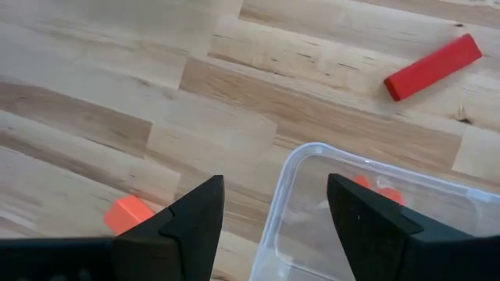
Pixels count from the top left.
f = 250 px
(1) Would moving the longer red block at 455,55 rightward in the camera view bring it horizontally closer to the orange block at 129,211?
Solution: No
(2) Bucketing x into two bins where bin 0 is the left half, which does the orange block at 129,211 fall in, column 0 or column 1?
Solution: Column 0
